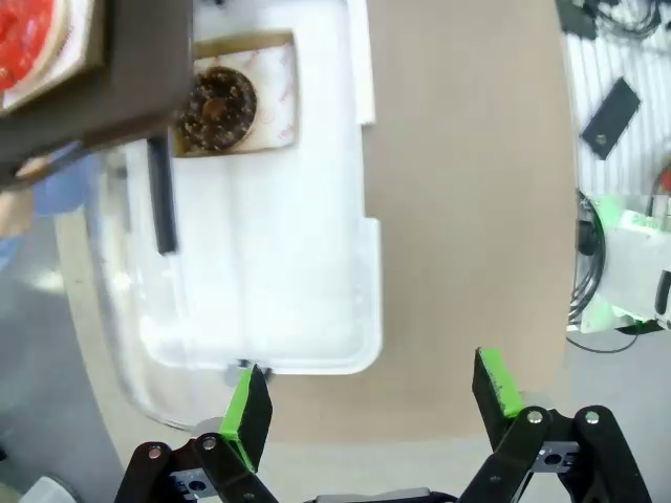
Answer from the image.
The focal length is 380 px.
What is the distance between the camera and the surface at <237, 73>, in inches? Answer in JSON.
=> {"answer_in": 14}
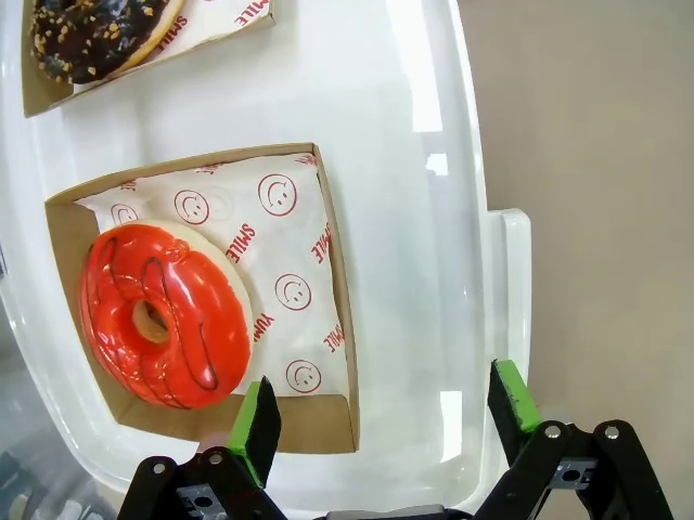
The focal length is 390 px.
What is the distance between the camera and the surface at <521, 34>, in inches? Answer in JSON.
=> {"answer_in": 5}
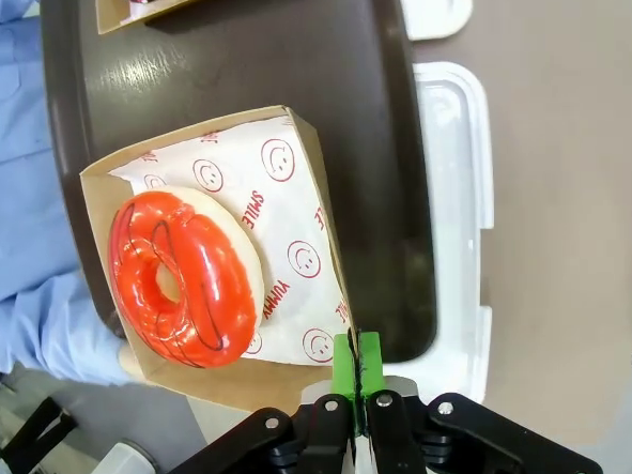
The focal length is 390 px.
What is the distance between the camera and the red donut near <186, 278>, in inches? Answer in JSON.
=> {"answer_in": 6}
